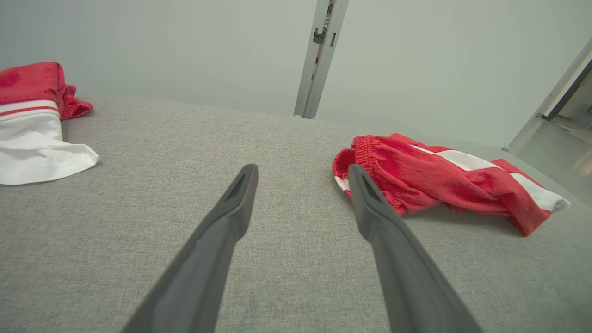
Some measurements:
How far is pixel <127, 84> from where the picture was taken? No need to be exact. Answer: ~0.60 metres
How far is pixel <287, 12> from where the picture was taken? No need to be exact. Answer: ~0.57 metres
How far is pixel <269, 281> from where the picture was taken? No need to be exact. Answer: ~0.17 metres
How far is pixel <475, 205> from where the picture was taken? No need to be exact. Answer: ~0.24 metres
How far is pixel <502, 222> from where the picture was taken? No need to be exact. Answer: ~0.29 metres
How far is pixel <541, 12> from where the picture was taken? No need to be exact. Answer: ~0.67 metres
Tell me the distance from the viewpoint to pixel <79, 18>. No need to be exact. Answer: ~0.50 metres
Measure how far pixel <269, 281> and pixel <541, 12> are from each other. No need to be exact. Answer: ~1.12 metres
